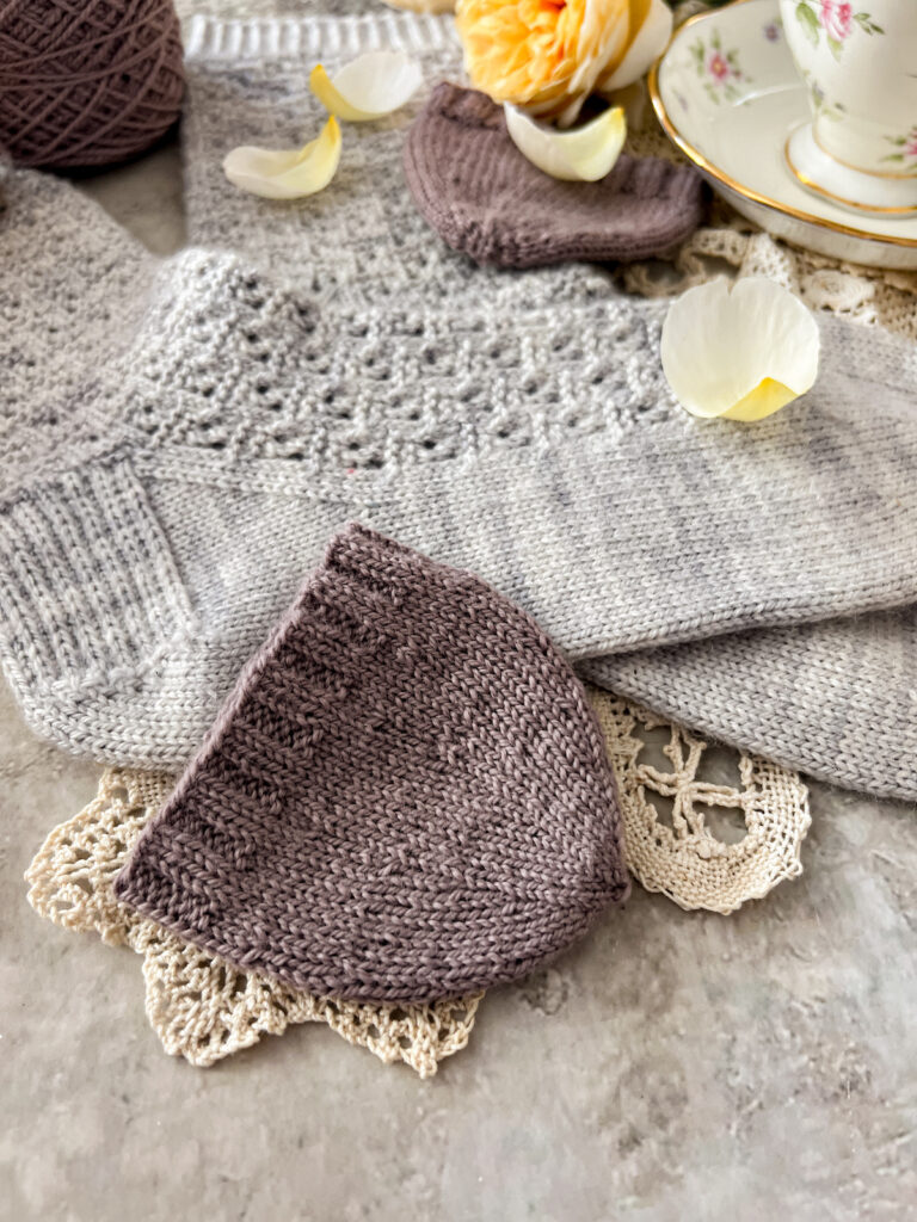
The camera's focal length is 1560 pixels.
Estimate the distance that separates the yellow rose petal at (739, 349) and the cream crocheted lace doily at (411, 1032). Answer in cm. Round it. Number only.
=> 19
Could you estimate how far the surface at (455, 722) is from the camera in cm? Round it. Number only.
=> 36
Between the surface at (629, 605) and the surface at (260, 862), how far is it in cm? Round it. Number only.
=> 11
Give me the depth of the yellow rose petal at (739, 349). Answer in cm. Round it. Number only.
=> 40
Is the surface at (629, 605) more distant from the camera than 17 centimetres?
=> Yes.
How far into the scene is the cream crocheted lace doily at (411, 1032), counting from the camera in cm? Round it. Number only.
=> 34
